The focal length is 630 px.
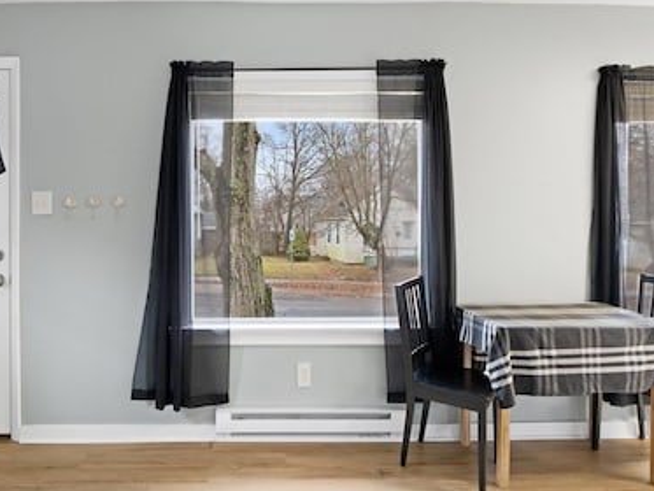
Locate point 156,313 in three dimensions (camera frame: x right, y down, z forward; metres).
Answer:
(-0.90, 0.36, 3.26)

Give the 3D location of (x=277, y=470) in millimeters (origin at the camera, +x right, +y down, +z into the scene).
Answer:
(-246, 1085, 3082)

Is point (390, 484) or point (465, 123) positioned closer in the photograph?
point (390, 484)

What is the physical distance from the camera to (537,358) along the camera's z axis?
2.95 metres

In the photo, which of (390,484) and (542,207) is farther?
(542,207)

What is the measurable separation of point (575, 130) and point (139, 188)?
2.40 m

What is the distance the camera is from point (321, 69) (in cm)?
341

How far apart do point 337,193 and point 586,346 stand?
143 cm

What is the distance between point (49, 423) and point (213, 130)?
1821 mm

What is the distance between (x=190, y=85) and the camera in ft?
10.7

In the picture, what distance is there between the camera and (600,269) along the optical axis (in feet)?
11.9

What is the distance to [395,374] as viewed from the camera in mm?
3461

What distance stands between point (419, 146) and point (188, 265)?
55.3 inches

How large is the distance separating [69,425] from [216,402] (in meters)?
0.82

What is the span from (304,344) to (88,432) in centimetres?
126

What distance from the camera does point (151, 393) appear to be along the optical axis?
3.28 metres

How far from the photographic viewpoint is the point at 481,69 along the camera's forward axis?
3554 millimetres

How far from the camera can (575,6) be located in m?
3.61

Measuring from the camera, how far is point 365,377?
3.52 m

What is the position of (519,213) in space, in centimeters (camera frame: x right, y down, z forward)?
(103, -18, 361)
